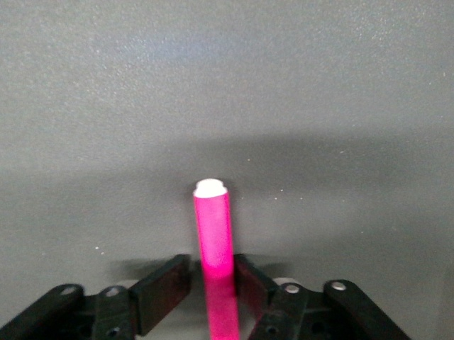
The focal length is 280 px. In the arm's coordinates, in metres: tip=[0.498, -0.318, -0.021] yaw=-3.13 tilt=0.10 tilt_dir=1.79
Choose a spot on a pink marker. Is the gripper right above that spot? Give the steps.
Pink marker: at (211, 203)
Going straight down, the gripper lands at: (211, 276)
Offset right in the image ~ 0.004 m
Offset up in the image ~ 0.057 m
Image right, in the arm's axes = (cos(yaw), sin(yaw)) = (cos(-3.13), sin(-3.13)) = (-1.000, -0.012)
Image up, in the arm's axes = (-sin(yaw), cos(yaw)) = (0.012, -1.000)
Move = offset right * image right + offset up * image up = 0.004 * (-1.000, -0.012) + 0.057 * (0.012, -1.000) = (-0.003, -0.057) m
Target = tip + move = (0.498, -0.318) + (-0.003, -0.057) = (0.495, -0.375) m
Distance to move = sqrt((-0.003)**2 + (-0.057)**2) = 0.057 m
Lined up (within 0.02 m)? 0.057 >= 0.02, so no
